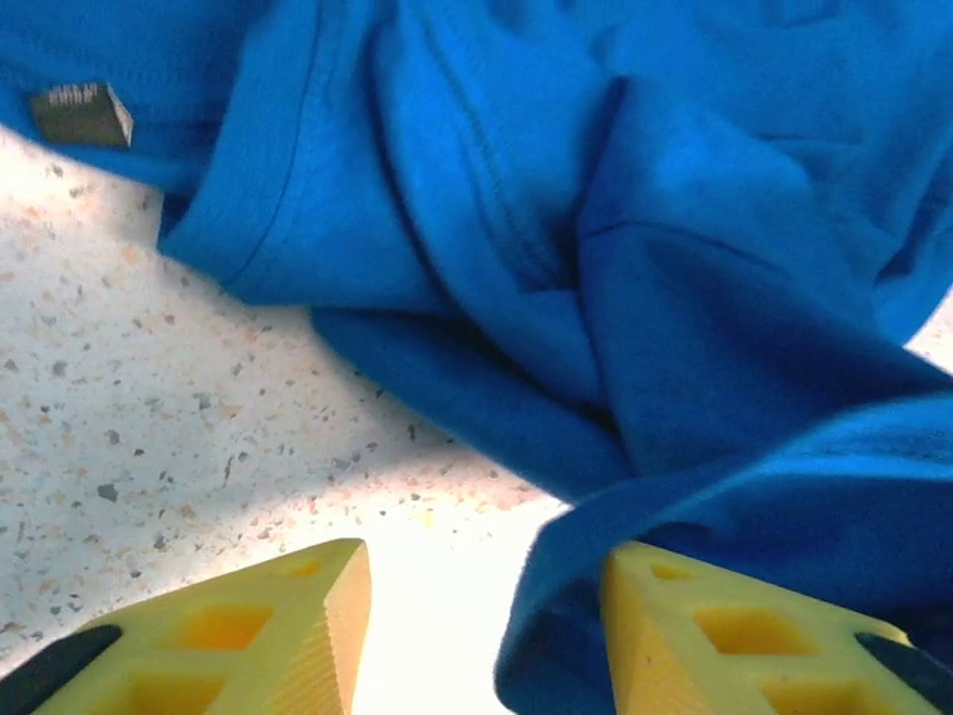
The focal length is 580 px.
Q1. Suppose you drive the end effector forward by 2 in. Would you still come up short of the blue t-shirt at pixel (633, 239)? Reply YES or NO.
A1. YES

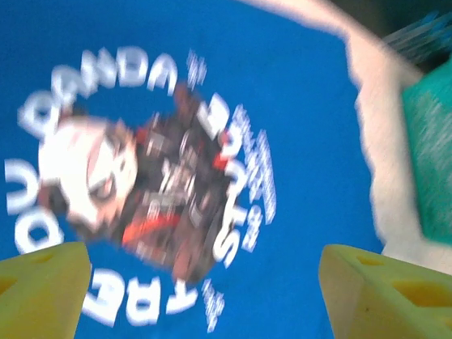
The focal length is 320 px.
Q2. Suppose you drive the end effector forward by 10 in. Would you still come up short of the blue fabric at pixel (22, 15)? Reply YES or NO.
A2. NO

